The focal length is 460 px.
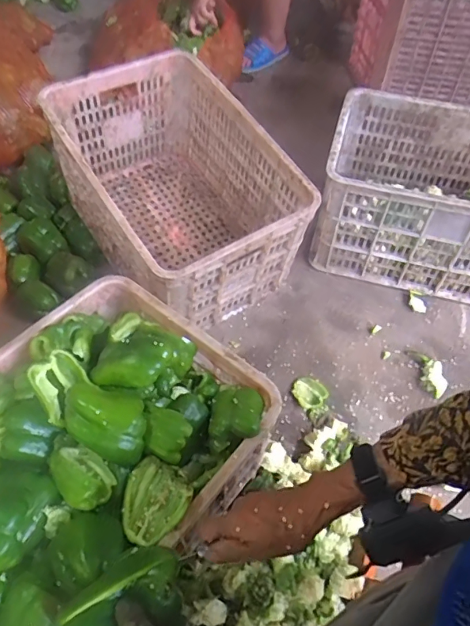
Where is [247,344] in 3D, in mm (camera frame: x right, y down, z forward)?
(30, 75, 1074)

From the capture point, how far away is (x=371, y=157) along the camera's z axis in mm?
1267

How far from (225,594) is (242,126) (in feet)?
3.060

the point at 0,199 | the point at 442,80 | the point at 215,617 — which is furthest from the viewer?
the point at 0,199

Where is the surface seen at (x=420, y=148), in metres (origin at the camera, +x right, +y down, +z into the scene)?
(0.521, -0.461, 1.293)

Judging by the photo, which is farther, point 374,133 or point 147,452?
point 374,133

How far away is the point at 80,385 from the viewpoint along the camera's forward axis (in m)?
0.596

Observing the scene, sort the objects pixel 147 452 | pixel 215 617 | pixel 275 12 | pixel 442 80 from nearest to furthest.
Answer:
pixel 147 452 < pixel 215 617 < pixel 442 80 < pixel 275 12

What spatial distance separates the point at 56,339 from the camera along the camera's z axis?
668 mm

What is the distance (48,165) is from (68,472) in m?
1.176

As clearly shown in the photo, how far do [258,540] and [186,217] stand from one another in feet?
3.183

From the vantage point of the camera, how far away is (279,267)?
109.3 cm

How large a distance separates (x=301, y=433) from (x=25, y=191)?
3.333 ft

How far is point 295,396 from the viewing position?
0.991 metres

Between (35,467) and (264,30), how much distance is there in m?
2.398

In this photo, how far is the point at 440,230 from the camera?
1016mm

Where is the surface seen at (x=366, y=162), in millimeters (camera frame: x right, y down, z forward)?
(364, -416, 1274)

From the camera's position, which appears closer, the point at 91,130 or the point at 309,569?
the point at 309,569

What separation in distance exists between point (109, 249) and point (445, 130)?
938mm

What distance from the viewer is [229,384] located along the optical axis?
720 millimetres

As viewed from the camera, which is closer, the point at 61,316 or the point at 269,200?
the point at 61,316

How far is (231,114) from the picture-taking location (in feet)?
3.560

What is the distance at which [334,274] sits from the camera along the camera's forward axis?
1.202m
